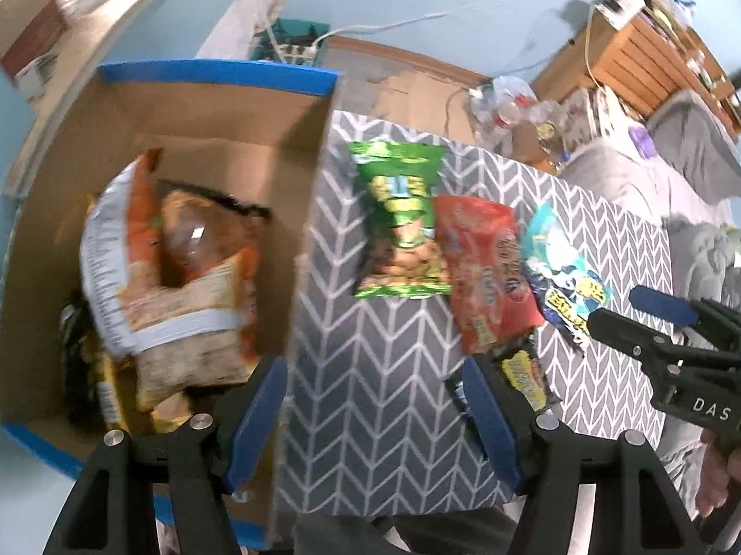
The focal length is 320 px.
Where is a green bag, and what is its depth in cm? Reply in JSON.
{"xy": [400, 222], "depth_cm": 23.6}
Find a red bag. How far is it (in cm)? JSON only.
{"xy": [486, 270], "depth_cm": 26.9}
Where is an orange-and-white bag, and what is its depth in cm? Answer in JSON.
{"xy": [184, 318], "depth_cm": 12.7}
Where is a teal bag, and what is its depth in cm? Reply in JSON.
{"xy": [559, 270], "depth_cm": 29.0}
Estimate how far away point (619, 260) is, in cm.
35.1
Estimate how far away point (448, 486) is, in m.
0.250
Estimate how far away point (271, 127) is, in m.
0.249
